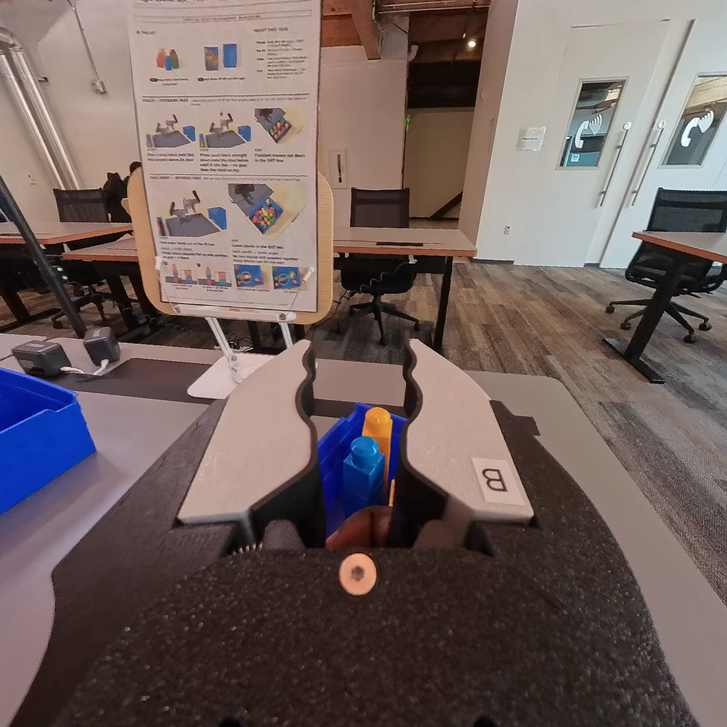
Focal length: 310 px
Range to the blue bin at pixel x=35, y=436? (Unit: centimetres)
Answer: 38.2 cm
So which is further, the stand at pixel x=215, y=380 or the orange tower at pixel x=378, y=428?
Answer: the stand
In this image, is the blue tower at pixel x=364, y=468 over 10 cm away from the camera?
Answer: yes
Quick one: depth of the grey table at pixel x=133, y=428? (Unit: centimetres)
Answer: 50.2 cm
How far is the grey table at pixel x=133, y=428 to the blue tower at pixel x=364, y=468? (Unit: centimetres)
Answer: 43.1 cm
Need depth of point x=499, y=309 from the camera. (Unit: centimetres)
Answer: 289.0 cm
